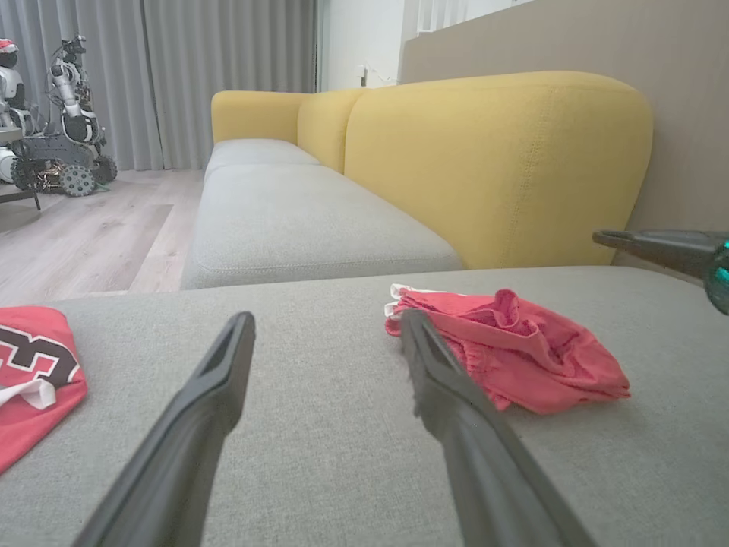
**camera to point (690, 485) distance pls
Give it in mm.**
266 millimetres

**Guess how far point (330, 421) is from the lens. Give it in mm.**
277 millimetres

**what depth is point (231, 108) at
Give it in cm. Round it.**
261 centimetres

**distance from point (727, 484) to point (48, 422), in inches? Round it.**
19 inches

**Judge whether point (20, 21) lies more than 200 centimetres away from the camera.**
Yes

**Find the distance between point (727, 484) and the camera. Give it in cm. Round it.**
27 centimetres

